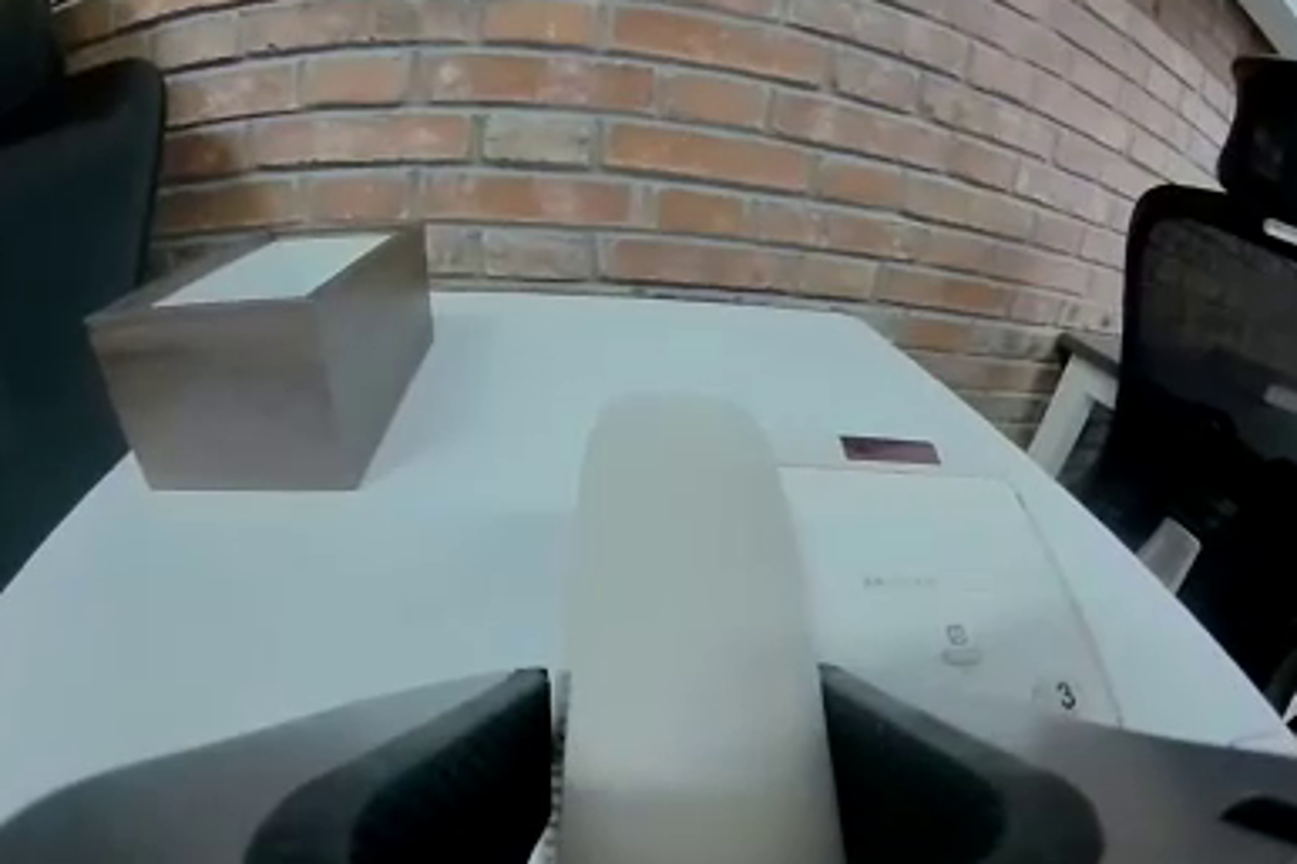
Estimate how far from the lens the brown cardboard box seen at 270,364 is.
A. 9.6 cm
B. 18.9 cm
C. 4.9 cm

B

